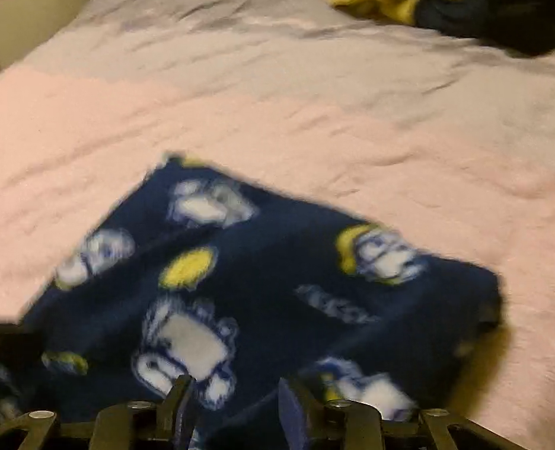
Prompt: please estimate depth for point 309,97
Response: Roughly 0.514 meters.

Prompt: Judge whether point 82,362 lies more than 0.5 meters away from the camera.
Response: No

Prompt: Tell me how far into the scene point 363,25 sits, measured from the camera.
Response: 0.668 meters.

Prompt: Tell me the distance from the viewpoint to point 254,365.
Response: Roughly 0.206 meters from the viewpoint.

Prompt: From where the camera sits, does point 69,231 lie nearer than point 233,247?
Response: No

